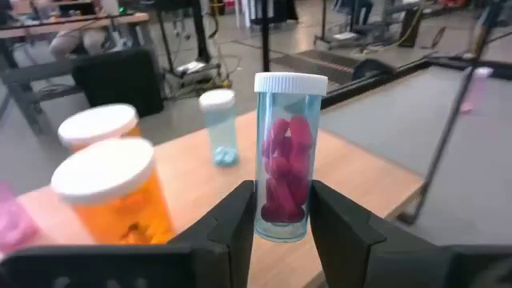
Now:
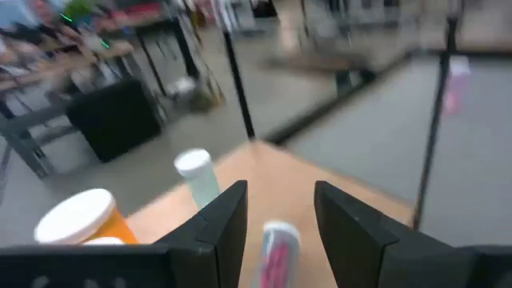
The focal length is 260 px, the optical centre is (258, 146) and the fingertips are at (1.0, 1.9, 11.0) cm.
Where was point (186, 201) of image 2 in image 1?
[195, 146]
